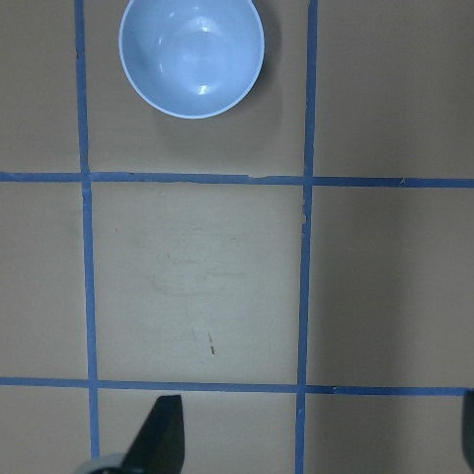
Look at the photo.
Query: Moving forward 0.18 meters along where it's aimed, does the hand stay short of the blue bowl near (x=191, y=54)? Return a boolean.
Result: true
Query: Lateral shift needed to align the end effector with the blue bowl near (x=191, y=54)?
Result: left: 11.1 centimeters
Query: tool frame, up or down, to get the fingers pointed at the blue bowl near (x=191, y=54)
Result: up
